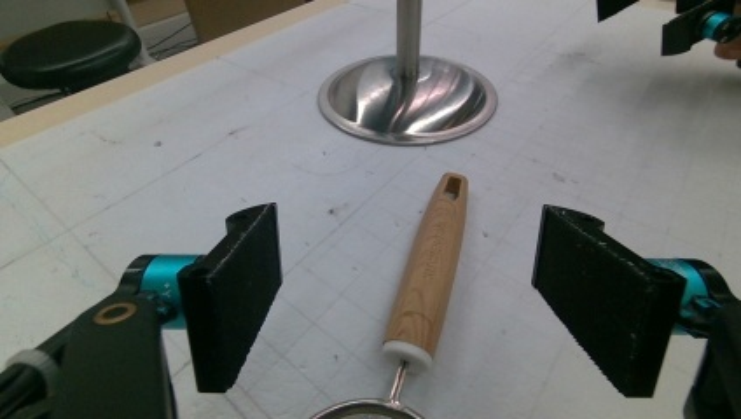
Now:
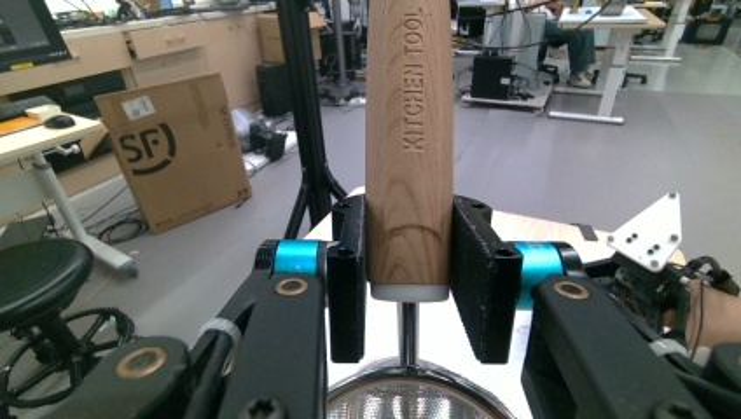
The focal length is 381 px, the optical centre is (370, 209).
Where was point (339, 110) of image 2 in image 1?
out of view
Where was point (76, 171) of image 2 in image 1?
[144, 2]
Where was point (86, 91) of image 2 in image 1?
out of view
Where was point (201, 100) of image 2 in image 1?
out of view
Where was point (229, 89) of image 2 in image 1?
out of view
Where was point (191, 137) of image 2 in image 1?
out of view
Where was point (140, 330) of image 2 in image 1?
hidden
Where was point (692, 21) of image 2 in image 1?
out of view
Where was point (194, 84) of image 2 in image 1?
out of view
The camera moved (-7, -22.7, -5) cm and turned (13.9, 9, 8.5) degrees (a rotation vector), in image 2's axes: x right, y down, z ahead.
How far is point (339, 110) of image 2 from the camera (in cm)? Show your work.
Same point in image 1: out of view, so can't triangulate
Depth ≈ 339.6 cm
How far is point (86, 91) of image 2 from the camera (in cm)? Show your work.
Same point in image 1: out of view, so can't triangulate
Depth ≈ 216.2 cm
